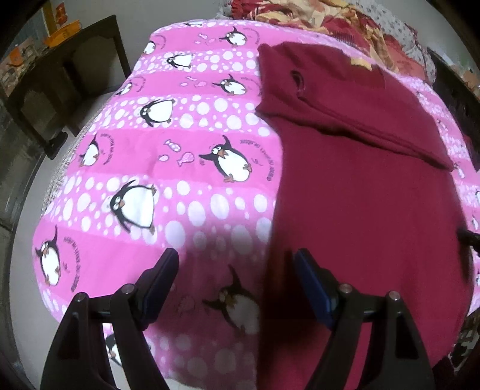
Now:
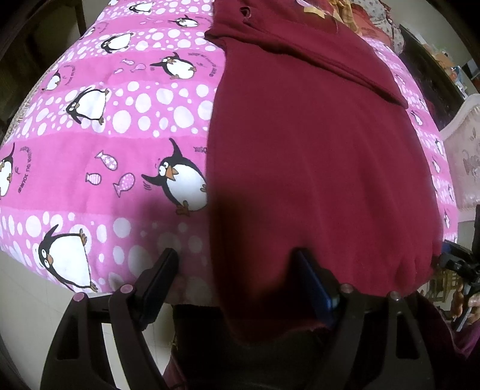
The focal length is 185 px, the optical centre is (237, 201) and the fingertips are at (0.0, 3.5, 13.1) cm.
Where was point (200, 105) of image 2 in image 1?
[259, 222]
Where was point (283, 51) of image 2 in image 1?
[339, 132]
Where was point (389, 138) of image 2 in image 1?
[433, 219]
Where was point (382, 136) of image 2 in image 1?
[428, 220]
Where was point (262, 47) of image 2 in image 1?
[317, 129]
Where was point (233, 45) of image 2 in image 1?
[289, 130]
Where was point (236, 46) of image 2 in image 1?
[292, 131]
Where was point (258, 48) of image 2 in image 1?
[313, 131]
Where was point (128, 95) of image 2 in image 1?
[179, 199]
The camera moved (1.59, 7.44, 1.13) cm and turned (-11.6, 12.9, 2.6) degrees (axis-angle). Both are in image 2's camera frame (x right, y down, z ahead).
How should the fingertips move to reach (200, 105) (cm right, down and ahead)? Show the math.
Same point in image 1: (259, 222)
Lens distortion: too large to triangulate
Depth by eye ≈ 15.1 cm
Right of the camera ≈ -3.4 cm
Down from the camera ≈ -8.8 cm
Offset = (right, down, depth) - fingertips = (-3.4, -8.8, 15.1) - (0.0, 3.5, 13.1) = (-3.4, -12.3, 2.0) cm
If I closed now, would that point be between the fingertips? no
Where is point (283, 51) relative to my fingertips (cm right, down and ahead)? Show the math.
Same point in image 1: (339, 132)
Lens distortion: too large to triangulate
Depth by eye ≈ 18.1 cm
Right of the camera ≈ 6.2 cm
Down from the camera ≈ -20.1 cm
Offset = (right, down, depth) - fingertips = (6.2, -20.1, 18.1) - (0.0, 3.5, 13.1) = (6.2, -23.6, 5.0) cm
If I closed now, would that point be between the fingertips? no
